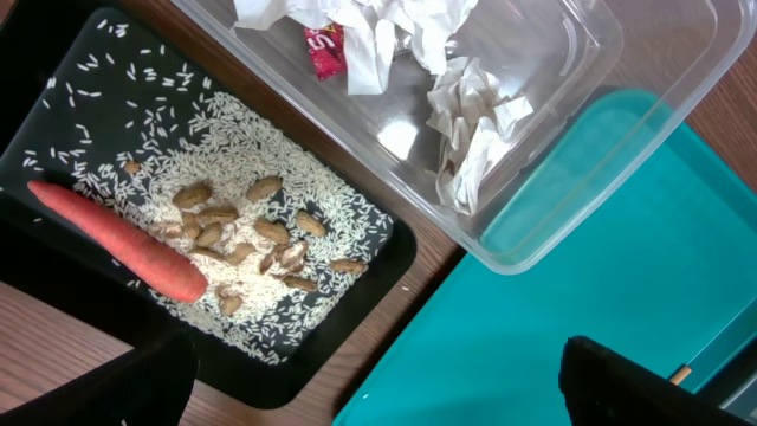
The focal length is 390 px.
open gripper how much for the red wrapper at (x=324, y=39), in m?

0.02 metres, roughly.

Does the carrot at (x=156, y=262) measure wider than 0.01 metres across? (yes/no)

yes

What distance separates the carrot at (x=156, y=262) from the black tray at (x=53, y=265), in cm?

About 8 centimetres.

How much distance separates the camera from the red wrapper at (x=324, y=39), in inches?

The red wrapper at (x=324, y=39) sits about 9 inches away.

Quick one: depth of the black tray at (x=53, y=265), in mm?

270 millimetres or so.

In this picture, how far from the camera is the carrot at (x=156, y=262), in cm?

That's 27 centimetres.

